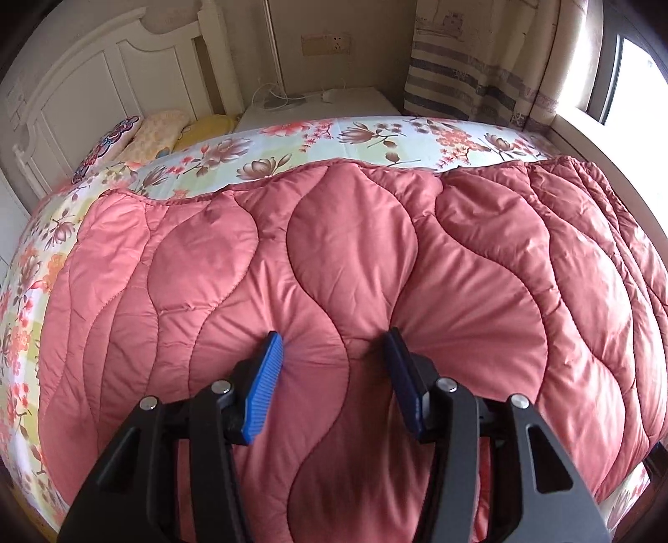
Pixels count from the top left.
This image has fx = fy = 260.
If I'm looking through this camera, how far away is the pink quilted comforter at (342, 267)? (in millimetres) 120
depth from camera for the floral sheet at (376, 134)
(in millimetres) 290
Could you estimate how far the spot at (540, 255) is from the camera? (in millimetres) 105
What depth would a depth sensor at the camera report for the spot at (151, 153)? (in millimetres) 596
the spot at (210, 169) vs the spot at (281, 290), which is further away spot at (210, 169)
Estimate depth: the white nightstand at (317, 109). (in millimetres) 695
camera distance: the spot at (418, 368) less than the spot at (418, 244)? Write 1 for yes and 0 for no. 1
